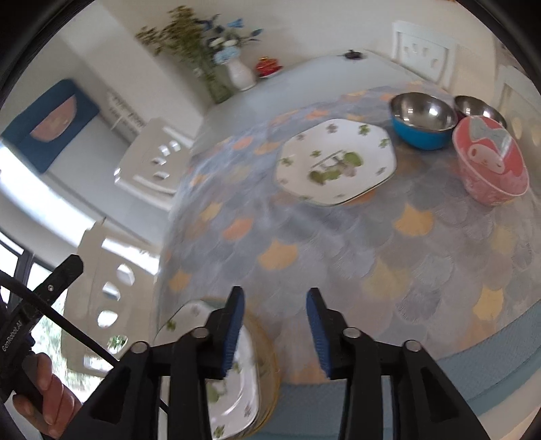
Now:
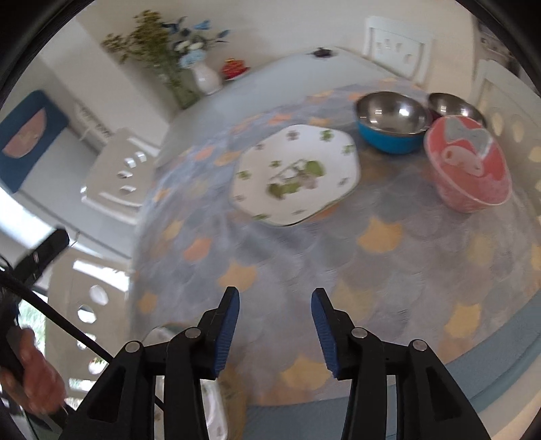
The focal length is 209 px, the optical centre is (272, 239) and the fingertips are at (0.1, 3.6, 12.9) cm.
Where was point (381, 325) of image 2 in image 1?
[416, 303]
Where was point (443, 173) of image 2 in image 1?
[469, 165]
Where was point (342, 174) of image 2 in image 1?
[379, 164]
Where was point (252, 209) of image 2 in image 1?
[296, 191]
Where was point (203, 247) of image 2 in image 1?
[244, 227]
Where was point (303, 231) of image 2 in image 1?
[344, 213]
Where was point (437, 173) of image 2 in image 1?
[464, 165]
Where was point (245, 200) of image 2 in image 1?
[289, 183]
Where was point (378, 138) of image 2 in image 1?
[411, 133]
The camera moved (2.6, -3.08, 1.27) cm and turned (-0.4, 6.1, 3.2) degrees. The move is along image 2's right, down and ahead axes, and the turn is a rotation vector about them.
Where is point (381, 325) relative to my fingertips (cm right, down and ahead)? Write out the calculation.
In image 1: (416, 303)
Lens distortion: too large to triangulate
Depth by eye ≈ 18.6 cm
Right of the camera ≈ 11.7 cm
Down from the camera ≈ 9.1 cm
From the fingertips = (right, down, depth) - fingertips = (11.7, 9.1, 18.6) - (0.1, 3.6, 12.9) = (11.6, 5.5, 5.7) cm
Between the fingers? no
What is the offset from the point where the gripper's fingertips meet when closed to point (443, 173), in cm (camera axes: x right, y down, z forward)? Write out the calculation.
In image 1: (469, 165)
Lens distortion: too large to triangulate
Depth by eye ≈ 16.4 cm
Right of the camera ≈ 19.0 cm
Down from the camera ≈ -7.3 cm
From the fingertips = (right, down, depth) - fingertips = (19.0, -7.3, 16.4) - (0.1, 3.6, 12.9) = (18.9, -10.9, 3.5) cm
Between the fingers? no
